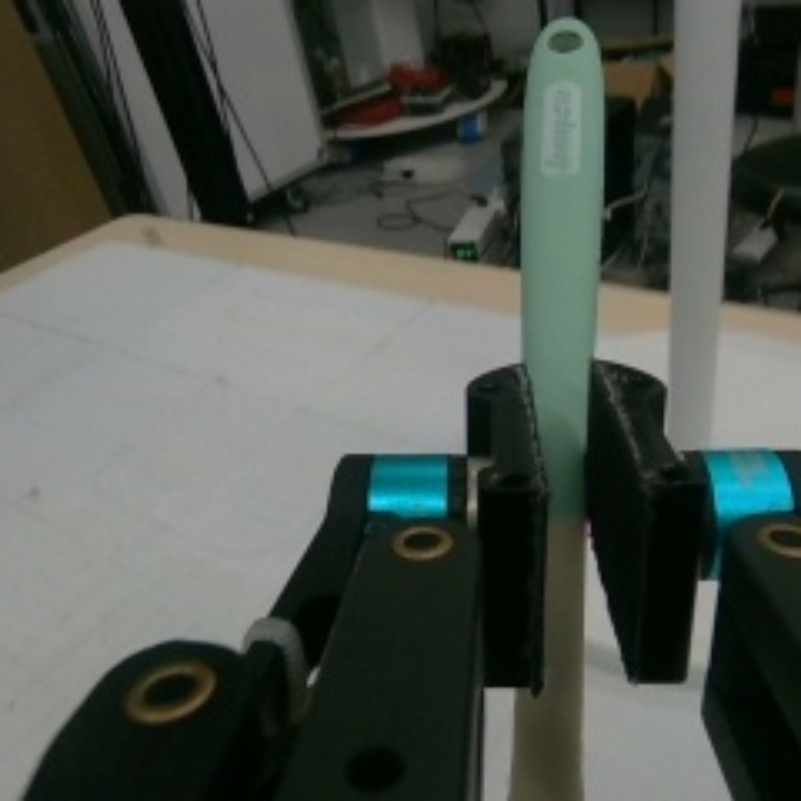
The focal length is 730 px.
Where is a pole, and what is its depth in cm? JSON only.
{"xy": [702, 201], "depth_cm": 25.6}
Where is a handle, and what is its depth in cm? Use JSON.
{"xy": [562, 201], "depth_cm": 11.0}
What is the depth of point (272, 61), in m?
2.424
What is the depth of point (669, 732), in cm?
23.5
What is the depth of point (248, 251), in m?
0.623
